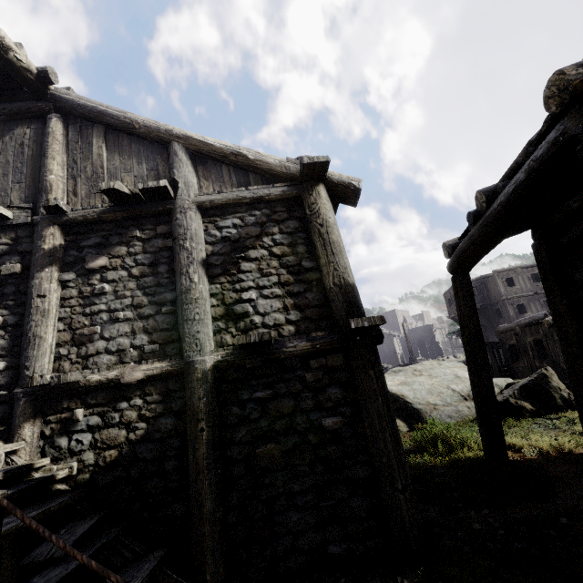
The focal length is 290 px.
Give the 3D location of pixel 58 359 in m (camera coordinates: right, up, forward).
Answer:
(-3.54, -1.03, 4.43)

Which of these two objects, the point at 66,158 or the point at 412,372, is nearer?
the point at 66,158

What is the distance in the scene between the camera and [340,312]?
180 inches

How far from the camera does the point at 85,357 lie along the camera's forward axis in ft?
14.6

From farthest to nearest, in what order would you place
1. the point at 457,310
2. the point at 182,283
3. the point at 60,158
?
the point at 457,310, the point at 60,158, the point at 182,283

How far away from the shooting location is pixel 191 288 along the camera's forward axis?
15.3 ft

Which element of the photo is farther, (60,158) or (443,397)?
(443,397)

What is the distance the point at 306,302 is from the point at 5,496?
3.80m

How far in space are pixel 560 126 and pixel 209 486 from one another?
19.6 ft

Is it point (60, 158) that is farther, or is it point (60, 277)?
point (60, 158)

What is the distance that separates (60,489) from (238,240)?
423cm

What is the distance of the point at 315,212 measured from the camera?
5.17m

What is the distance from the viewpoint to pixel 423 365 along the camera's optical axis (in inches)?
548

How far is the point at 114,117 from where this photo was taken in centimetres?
579

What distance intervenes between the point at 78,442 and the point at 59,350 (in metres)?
1.40

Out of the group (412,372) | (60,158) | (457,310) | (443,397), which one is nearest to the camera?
(60,158)

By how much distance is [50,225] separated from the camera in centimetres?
505

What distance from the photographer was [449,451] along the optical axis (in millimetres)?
7473

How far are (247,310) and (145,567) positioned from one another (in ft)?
10.6

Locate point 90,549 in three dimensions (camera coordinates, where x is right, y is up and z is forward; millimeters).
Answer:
(-2117, -2722, 3072)

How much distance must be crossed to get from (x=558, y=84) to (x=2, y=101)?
936cm

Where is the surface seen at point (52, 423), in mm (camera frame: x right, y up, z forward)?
(-3393, -1868, 4137)

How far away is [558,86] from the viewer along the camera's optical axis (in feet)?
10.4
